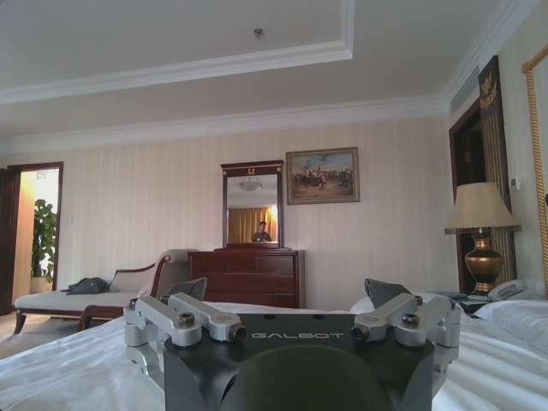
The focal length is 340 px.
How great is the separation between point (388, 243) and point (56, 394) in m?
3.105

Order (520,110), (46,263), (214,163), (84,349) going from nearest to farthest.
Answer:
(84,349), (520,110), (214,163), (46,263)

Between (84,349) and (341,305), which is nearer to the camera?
(84,349)

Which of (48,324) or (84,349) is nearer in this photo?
(84,349)

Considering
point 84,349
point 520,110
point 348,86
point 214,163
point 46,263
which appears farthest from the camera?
point 46,263

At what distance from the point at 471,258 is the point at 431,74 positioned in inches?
69.94

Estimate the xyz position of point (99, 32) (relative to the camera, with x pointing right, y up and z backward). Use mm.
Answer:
(-1281, 1317, -2495)

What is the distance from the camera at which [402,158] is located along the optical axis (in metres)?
3.411

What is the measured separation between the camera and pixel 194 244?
3.810 meters

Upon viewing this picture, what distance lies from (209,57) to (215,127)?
109.4 cm

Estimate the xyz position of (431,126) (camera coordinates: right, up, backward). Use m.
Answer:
(1.627, 0.829, -3.378)

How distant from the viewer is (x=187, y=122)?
3.938 metres

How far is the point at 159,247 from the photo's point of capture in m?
3.897

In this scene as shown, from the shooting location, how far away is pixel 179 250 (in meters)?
3.287

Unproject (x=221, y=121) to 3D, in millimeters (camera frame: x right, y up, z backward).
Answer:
(-566, 1006, -3878)

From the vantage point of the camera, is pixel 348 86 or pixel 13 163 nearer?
pixel 348 86

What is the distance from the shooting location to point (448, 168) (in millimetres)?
3300

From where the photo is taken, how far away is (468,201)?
2.076 m

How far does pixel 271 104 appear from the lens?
3549mm

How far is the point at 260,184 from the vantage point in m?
3.682

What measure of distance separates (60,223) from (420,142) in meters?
4.339

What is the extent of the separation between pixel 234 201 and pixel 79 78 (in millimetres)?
1916

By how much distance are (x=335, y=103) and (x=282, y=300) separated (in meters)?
2.105
